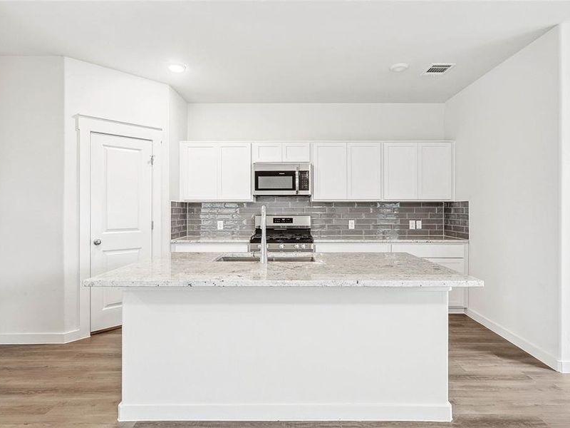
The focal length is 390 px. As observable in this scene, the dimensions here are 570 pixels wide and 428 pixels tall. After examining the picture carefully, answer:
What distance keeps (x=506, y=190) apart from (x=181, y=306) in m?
3.26

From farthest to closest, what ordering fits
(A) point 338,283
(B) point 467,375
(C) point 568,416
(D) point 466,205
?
(D) point 466,205 → (B) point 467,375 → (C) point 568,416 → (A) point 338,283

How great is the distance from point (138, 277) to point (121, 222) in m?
2.28

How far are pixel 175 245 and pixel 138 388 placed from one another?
8.12 feet

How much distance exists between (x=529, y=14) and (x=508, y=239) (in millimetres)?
1959

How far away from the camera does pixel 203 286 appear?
2.02 meters

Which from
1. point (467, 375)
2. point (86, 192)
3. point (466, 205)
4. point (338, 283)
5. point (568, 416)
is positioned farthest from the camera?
point (466, 205)

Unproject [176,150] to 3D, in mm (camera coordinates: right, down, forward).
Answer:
(-1358, -787, 4786)

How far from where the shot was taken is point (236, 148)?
16.2 ft

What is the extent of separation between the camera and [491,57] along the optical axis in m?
3.76

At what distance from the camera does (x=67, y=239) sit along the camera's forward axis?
12.0 feet

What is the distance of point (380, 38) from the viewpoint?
329cm

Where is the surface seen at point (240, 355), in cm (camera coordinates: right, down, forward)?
(-27, 84, 229)

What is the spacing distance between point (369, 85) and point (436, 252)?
7.05ft

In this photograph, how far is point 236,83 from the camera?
4.45m

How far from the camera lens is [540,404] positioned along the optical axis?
2.55 metres

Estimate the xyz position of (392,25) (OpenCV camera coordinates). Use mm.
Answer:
(846, -1479, 3048)

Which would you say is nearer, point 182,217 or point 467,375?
point 467,375

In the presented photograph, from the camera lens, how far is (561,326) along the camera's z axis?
10.0ft

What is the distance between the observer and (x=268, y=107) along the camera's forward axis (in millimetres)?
5301

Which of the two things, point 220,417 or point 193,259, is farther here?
point 193,259

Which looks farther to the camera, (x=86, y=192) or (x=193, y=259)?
(x=86, y=192)

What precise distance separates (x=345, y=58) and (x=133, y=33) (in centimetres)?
191
